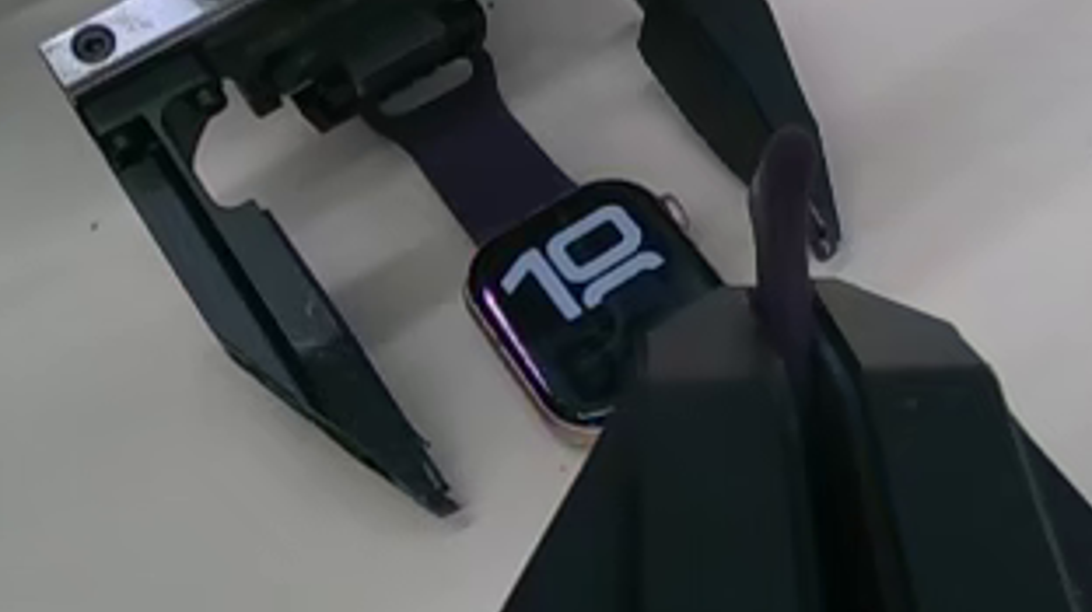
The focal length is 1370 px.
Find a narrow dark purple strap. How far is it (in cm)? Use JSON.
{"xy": [484, 166], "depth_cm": 23.9}
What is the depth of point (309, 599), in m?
0.190
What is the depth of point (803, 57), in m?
0.247
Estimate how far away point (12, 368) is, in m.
0.233
